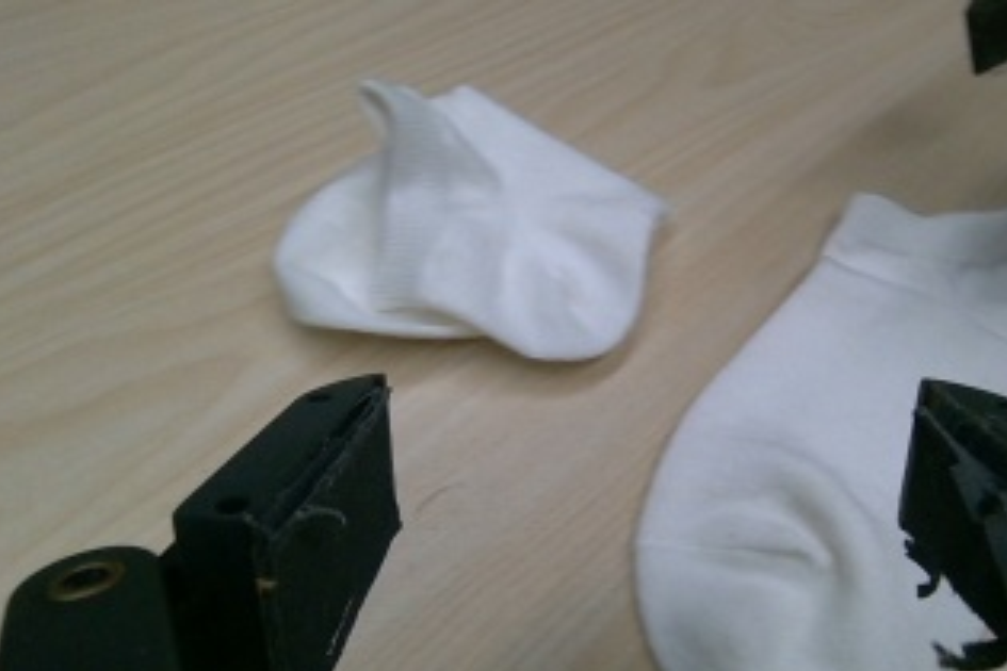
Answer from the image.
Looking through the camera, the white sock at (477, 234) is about 18.2 cm away.
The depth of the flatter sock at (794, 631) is 14.4 cm.
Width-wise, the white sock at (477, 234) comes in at 8.9 cm.
